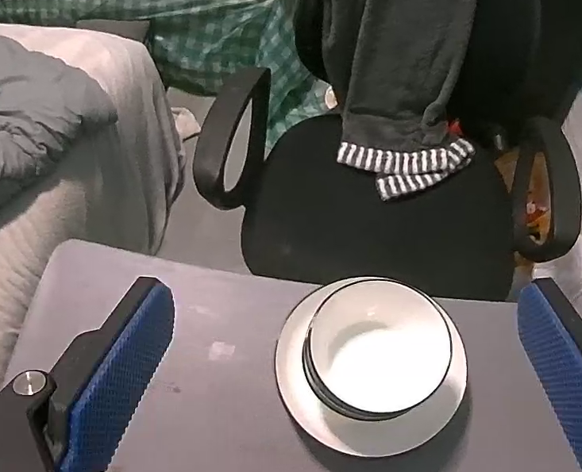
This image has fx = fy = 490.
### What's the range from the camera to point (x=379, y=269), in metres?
0.781m.

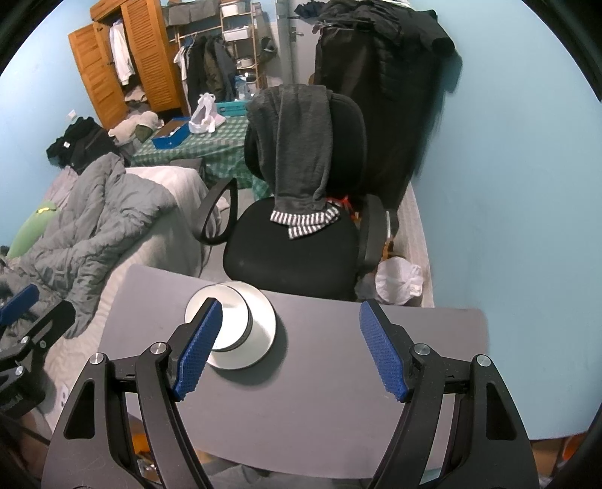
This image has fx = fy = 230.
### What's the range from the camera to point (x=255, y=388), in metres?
0.377m.

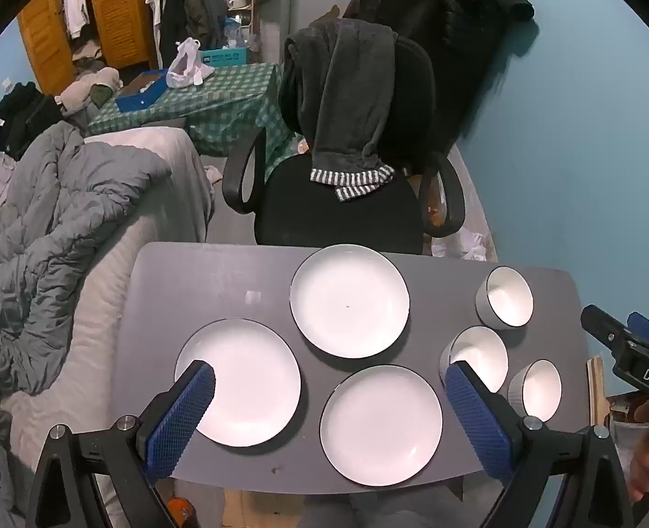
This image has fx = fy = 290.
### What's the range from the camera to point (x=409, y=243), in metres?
0.761m.

